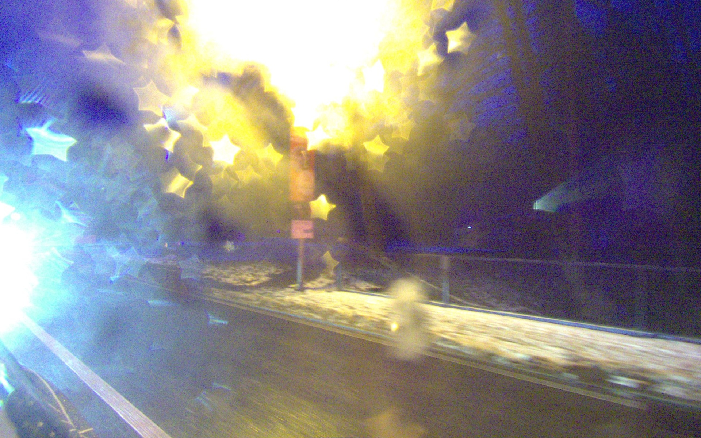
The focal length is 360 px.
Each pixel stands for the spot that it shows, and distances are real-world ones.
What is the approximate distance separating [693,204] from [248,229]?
41.4 meters

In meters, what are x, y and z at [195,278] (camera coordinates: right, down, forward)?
(-4.52, 1.78, 10.97)

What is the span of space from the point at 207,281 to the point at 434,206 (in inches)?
1647

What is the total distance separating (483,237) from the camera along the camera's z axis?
126 feet

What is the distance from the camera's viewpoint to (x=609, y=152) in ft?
61.4

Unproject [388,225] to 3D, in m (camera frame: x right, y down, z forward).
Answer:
(1.49, 0.26, 12.64)

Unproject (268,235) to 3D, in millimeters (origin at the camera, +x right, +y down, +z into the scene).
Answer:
(-15425, 3564, 73922)

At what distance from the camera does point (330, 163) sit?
16202 millimetres

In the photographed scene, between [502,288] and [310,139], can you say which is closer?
[310,139]

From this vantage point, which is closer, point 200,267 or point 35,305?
point 35,305

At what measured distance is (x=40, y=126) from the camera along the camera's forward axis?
33818 millimetres

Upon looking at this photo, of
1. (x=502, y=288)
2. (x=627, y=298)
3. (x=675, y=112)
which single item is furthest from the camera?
(x=675, y=112)

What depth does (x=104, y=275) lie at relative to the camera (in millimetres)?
12539

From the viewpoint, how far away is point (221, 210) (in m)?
47.2

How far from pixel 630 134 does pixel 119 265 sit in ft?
81.2

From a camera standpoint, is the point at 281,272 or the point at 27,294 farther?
the point at 281,272

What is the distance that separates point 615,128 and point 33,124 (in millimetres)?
51777

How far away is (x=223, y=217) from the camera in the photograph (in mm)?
47632

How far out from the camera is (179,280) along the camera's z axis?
10729mm

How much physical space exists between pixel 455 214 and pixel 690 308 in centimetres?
3617

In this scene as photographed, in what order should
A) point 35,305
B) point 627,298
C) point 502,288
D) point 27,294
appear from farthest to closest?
point 627,298 > point 502,288 > point 27,294 > point 35,305

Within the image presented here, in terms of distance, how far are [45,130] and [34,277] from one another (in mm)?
35514

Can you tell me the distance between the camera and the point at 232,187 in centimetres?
5316
